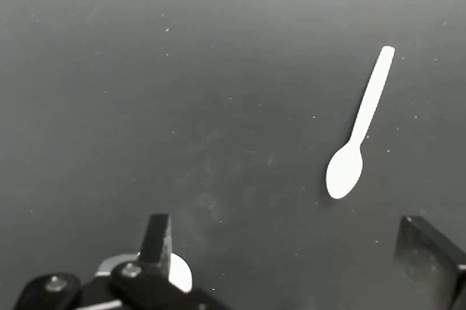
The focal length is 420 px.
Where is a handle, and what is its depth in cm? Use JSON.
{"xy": [369, 101], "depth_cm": 39.5}
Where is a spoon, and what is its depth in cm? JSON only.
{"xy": [346, 163], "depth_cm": 41.6}
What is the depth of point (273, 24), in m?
0.376
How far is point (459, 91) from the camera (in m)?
0.388
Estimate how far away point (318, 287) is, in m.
0.477
